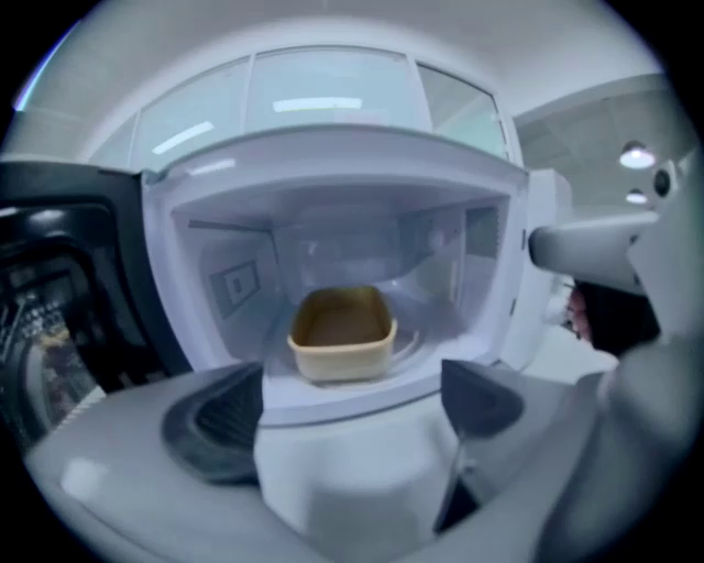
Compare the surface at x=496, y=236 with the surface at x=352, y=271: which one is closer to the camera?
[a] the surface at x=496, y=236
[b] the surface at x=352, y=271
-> a
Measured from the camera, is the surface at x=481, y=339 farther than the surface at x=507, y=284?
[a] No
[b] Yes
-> b
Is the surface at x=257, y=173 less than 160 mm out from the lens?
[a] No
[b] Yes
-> b
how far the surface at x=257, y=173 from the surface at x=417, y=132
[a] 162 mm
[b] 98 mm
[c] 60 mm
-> b
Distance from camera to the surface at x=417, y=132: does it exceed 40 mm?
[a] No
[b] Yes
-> b
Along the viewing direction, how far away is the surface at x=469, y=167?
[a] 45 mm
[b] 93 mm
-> b
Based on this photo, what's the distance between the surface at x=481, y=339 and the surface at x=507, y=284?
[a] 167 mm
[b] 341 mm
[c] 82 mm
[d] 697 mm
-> c
